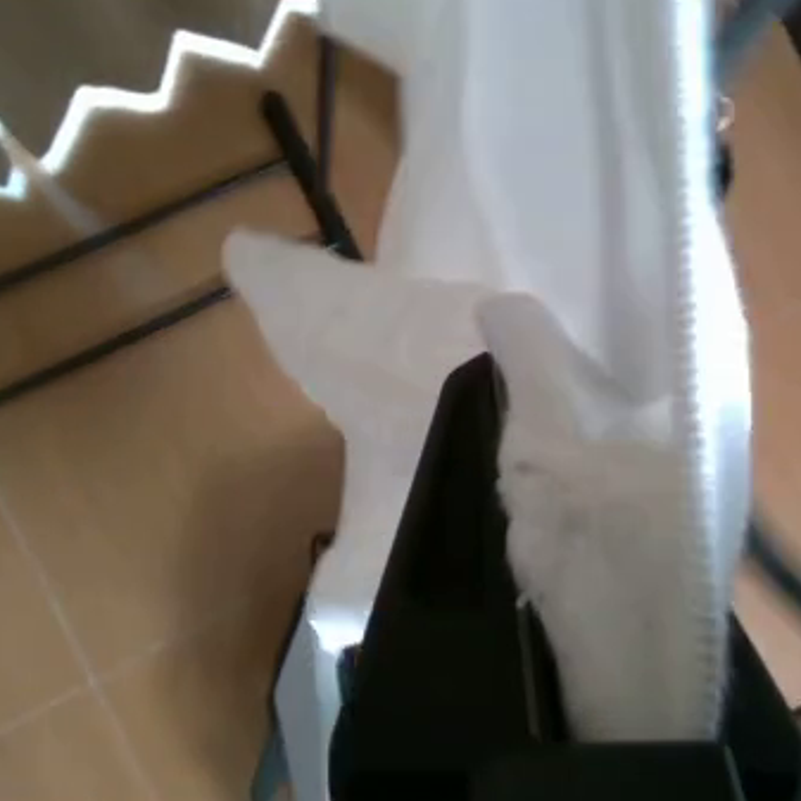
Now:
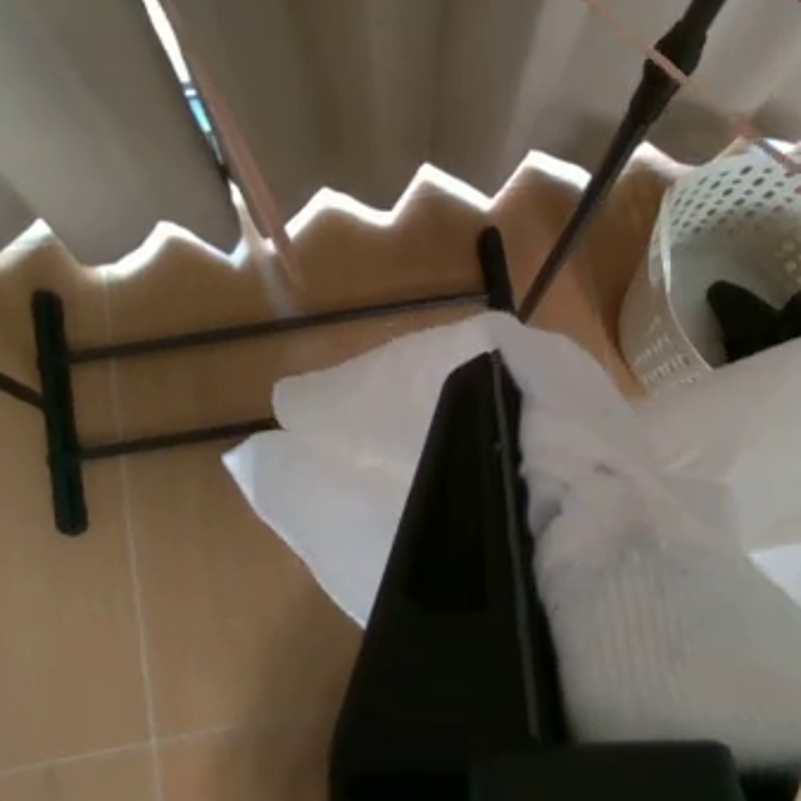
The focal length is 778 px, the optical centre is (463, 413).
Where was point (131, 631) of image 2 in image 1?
[33, 587]
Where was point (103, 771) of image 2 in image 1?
[52, 723]
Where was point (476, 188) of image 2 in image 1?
[240, 44]
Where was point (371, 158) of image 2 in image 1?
[118, 38]
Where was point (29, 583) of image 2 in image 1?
out of view
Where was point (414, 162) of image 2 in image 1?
[166, 32]
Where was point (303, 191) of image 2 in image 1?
[59, 96]
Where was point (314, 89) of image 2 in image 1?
out of view
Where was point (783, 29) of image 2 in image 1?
out of view
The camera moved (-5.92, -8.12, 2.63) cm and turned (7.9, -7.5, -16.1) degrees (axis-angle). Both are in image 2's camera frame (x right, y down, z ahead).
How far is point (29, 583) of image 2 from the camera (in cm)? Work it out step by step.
Match in image 1: out of view, so can't triangulate
Depth by eye ~ 120.9 cm
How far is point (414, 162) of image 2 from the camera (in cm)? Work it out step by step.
Match in image 1: (166, 32)
Lens distortion: small
Corrected for the turn = (166, 32) rotated by (-7.9, 7.5, 16.1) degrees = (381, 119)
Parallax in y = 119 - 162 = -43 px
Pixels from centre = 119 - 413 = -294 px
Depth = (focal length * move down - pixels from centre * move ahead) / parallax = (778 * (-8.12) - (-294) * 2.63) / (-43) = (-6317.36 - (-773.22)) / (-43) = -5544.14 / (-43) = 128.9 cm
